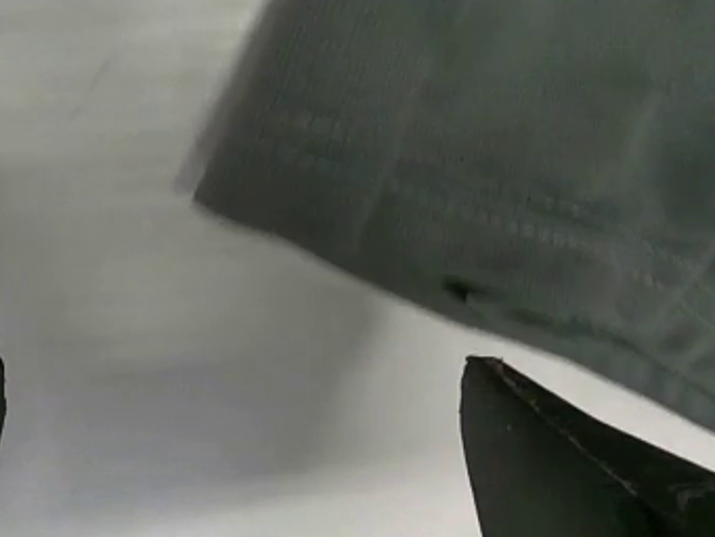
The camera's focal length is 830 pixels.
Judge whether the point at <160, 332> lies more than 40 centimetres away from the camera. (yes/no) No.
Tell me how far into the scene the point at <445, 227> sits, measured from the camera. 17.7 centimetres.
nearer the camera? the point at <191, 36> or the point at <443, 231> The point at <191, 36>.
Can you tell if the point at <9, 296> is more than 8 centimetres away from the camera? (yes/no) Yes.
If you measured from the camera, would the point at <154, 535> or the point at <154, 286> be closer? The point at <154, 286>.
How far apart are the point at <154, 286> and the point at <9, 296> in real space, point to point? 2.8 centimetres.
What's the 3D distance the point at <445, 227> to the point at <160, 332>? 6.4 centimetres.
